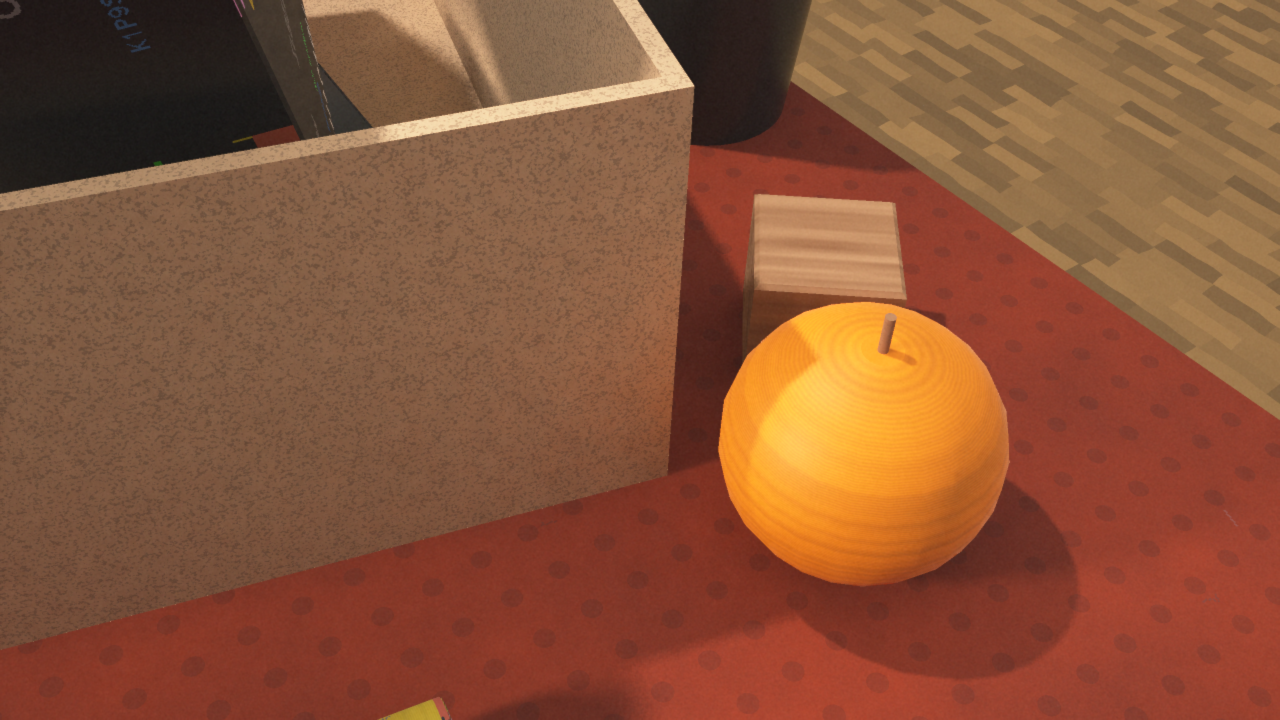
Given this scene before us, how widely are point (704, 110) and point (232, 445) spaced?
0.691 feet

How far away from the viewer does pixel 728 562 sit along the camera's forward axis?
1.031 ft

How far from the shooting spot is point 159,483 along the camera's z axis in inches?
10.71

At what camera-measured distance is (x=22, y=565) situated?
275 mm

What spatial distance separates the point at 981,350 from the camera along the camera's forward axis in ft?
1.21

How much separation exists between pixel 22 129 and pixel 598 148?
0.10 metres

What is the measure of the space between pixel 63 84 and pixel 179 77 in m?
0.02

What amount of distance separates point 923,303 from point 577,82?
13.3cm

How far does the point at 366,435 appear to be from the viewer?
28.3 centimetres

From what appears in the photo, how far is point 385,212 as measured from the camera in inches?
9.55

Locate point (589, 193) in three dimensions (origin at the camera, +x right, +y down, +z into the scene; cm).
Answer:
(-1.0, -3.4, 25.7)

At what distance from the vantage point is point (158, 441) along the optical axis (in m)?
0.26

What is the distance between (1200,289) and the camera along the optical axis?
1.55 metres

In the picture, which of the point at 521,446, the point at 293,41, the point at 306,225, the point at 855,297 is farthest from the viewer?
the point at 855,297

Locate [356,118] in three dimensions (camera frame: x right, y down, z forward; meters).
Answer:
(-0.080, -0.068, 0.360)

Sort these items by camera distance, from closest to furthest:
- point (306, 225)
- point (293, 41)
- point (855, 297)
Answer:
point (306, 225) < point (293, 41) < point (855, 297)

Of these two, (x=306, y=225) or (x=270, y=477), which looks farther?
(x=270, y=477)

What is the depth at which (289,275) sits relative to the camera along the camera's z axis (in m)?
0.24

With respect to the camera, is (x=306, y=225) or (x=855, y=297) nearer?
(x=306, y=225)

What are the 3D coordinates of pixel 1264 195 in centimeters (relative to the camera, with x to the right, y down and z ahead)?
(82.9, -21.8, 168.6)

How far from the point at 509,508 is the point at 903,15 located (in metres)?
1.81

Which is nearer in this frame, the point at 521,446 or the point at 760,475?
the point at 760,475

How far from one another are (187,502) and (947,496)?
0.17 metres
